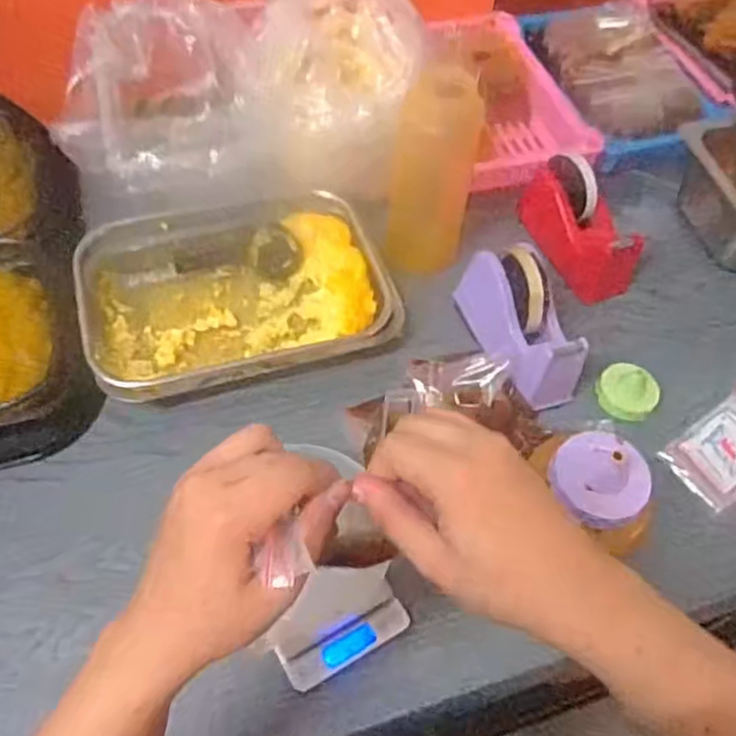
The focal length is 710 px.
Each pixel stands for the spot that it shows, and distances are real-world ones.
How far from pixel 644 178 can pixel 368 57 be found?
0.359 meters

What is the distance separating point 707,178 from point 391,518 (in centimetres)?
69.9

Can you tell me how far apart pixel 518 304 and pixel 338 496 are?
41.0cm

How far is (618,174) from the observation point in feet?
2.845

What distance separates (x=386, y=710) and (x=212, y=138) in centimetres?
57.1

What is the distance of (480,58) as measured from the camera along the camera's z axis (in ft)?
3.137

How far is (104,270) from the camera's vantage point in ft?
2.451

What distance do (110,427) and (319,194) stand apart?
323 mm

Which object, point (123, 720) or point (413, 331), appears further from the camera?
point (413, 331)

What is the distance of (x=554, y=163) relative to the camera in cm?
81.0

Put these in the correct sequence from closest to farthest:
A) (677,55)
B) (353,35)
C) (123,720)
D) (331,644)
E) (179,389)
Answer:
(123,720), (331,644), (179,389), (353,35), (677,55)

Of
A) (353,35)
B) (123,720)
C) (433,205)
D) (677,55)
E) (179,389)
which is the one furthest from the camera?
(677,55)

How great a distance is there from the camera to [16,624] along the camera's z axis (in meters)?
0.569

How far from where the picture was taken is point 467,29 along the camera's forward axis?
97.3 centimetres

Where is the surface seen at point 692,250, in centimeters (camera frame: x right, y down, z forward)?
(38.6, -14.0, 84.8)

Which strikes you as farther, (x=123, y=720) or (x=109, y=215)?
(x=109, y=215)

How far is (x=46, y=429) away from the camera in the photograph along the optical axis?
66.4 cm

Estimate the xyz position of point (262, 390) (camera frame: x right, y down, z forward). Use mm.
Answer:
(-107, 23, 722)

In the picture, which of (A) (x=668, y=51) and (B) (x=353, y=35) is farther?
(A) (x=668, y=51)

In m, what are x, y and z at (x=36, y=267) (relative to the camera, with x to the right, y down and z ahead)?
(-0.367, -0.111, 0.789)

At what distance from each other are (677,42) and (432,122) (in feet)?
1.708

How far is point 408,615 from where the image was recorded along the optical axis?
58.3cm

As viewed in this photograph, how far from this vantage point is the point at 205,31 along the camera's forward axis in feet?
2.663
